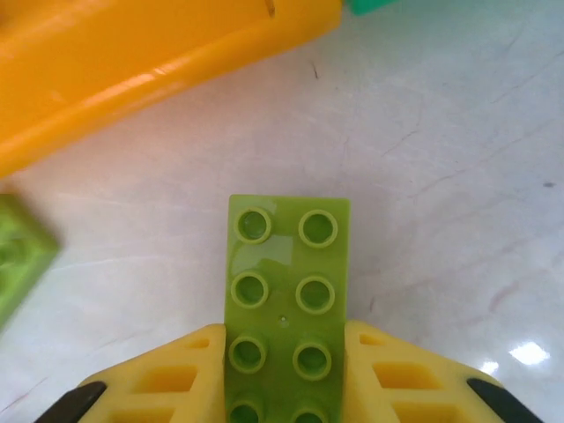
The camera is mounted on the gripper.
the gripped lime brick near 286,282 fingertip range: 18 mm
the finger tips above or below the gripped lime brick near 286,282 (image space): below
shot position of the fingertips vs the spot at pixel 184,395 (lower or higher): higher
